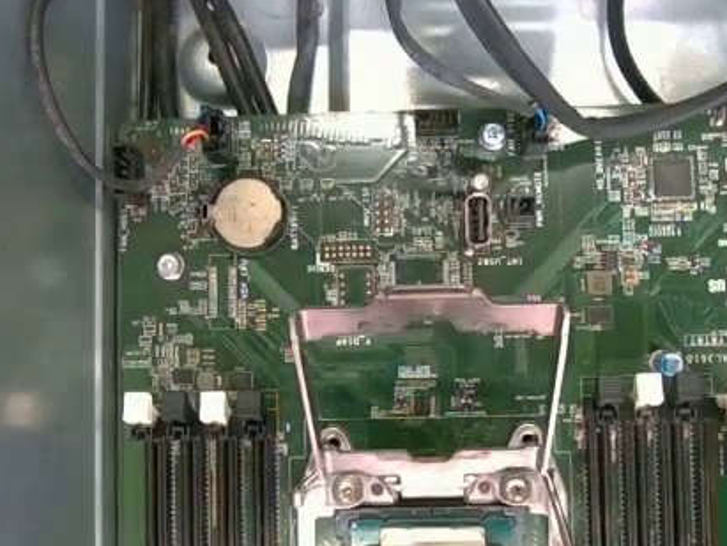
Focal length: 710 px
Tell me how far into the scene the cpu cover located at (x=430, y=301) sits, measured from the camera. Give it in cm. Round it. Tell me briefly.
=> That's 20 centimeters.
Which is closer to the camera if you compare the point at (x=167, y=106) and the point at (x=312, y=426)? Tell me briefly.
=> I'd say the point at (x=312, y=426).
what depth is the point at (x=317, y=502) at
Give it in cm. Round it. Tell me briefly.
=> Depth: 19 centimeters.
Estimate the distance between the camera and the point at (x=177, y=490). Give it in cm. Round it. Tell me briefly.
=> 20 centimeters, roughly.
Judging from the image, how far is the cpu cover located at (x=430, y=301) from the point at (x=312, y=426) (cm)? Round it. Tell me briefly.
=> 5 centimeters or so.
